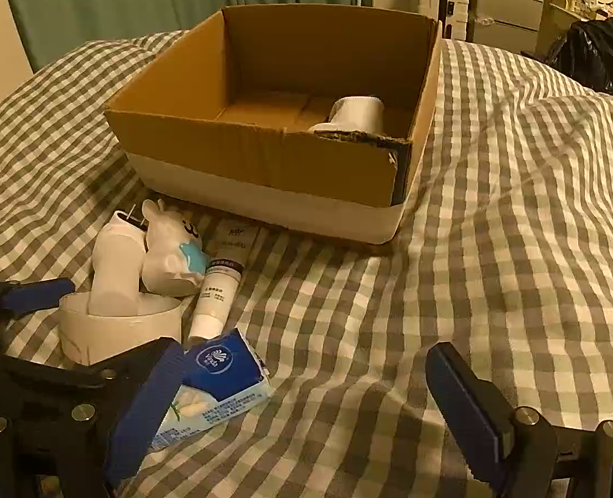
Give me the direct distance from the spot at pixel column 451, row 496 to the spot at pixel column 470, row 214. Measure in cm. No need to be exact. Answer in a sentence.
Between the spot at pixel column 451, row 496 and the spot at pixel column 470, row 214, the distance is 18 centimetres.
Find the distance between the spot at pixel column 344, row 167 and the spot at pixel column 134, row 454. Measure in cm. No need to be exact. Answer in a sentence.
The spot at pixel column 134, row 454 lies at a distance from the spot at pixel column 344, row 167 of about 15 centimetres.
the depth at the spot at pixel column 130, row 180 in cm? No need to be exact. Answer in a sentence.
Seen from the camera, the spot at pixel column 130, row 180 lies at a depth of 28 centimetres.
